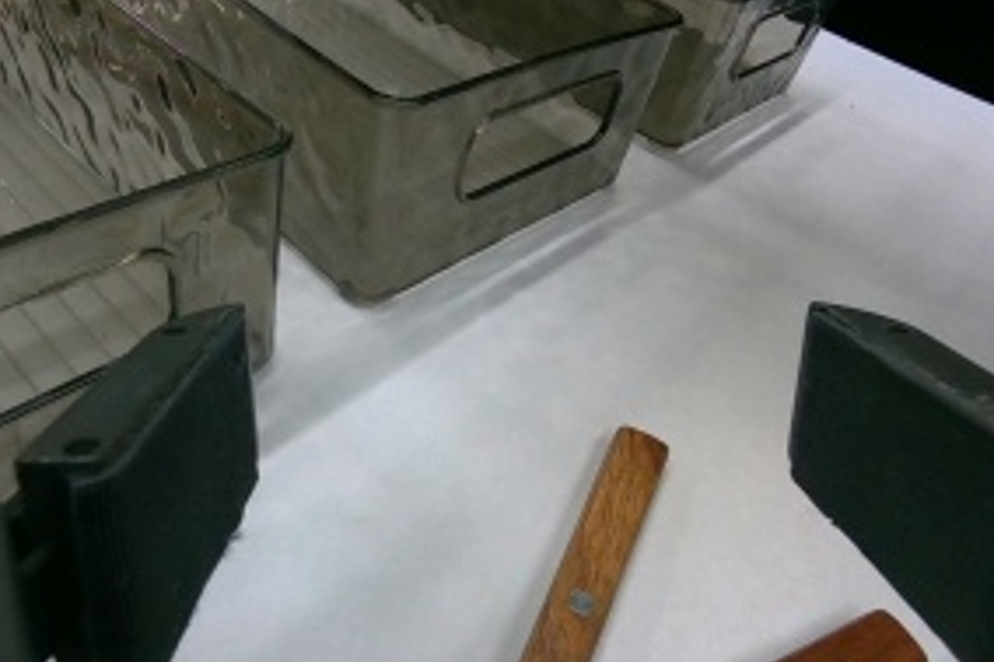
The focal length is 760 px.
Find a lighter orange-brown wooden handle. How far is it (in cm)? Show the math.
Pixel: (596, 555)
Edge pixels: (560, 567), (615, 589)
Size in pixels = √((615 - 560)² + (589 - 567)²) = 59 px
Real size ≈ 1.4 cm
Distance from the camera = focal length · real size / size in pixels = 760 · 1.4 / 59 = 18.0 cm
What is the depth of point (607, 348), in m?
0.26
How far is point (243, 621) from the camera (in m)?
0.17
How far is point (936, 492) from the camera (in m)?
0.08
